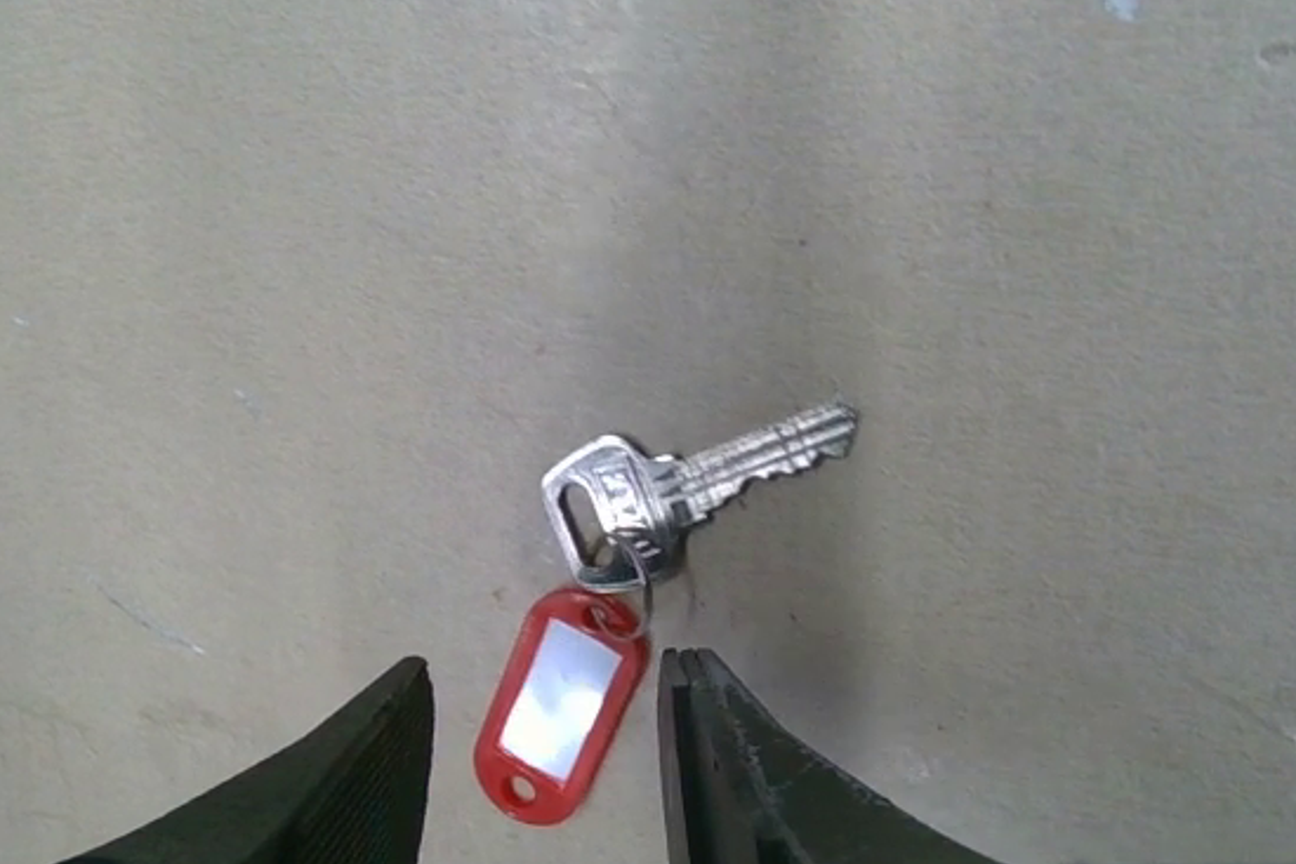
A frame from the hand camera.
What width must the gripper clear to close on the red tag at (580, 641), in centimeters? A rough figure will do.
~2 cm.
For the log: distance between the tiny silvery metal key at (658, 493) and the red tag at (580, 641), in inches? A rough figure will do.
~1 in.
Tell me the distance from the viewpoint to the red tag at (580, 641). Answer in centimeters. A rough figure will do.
~17 cm.
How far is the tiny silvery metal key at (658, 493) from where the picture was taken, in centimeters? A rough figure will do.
~16 cm.
